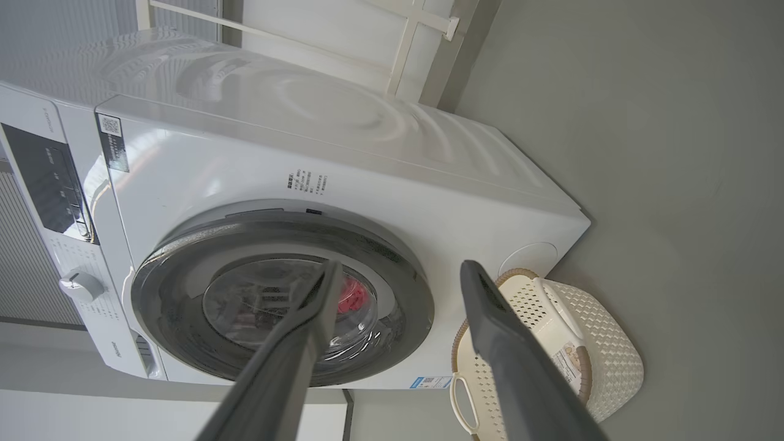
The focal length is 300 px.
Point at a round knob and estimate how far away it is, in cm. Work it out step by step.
Pixel: (79, 286)
Opposite edges: (65, 274), (97, 297)
Size in the image = √((97 − 65)² + (297 − 274)²) = 39 px
True size ≈ 5.4 cm
Depth = focal length × true size / size in the image = 300 × 5.4 / 39 = 41.5 cm
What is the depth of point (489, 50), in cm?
91.0
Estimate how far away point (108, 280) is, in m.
0.44
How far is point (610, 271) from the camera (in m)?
0.46
